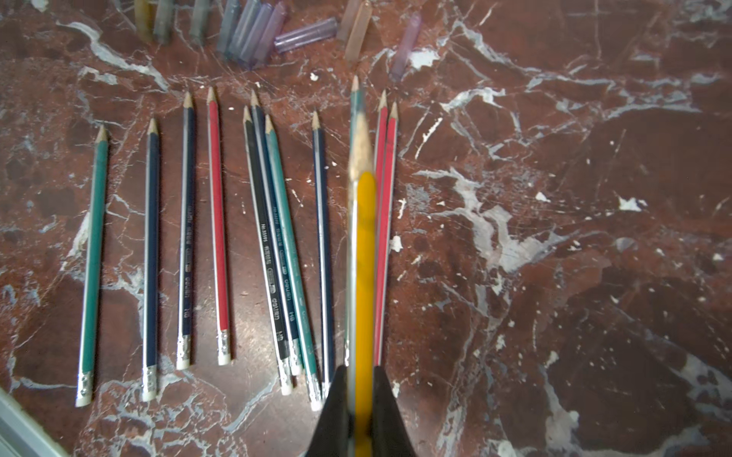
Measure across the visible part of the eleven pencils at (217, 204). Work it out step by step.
Actual size ~ 18.1 cm
Opposite edges: (212, 87), (225, 364)
Size in the image = sqrt((225 - 212)**2 + (364 - 87)**2) = 277 px
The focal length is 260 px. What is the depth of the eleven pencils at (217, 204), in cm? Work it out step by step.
Depth = focal length * actual size / size in the image = 260 * 18.1 / 277 = 17.0 cm
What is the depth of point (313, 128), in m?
0.176
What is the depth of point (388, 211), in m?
0.163
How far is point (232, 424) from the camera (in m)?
0.160
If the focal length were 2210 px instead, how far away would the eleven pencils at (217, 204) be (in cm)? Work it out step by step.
Depth = focal length * actual size / size in the image = 2210 * 18.1 / 277 = 144.4 cm
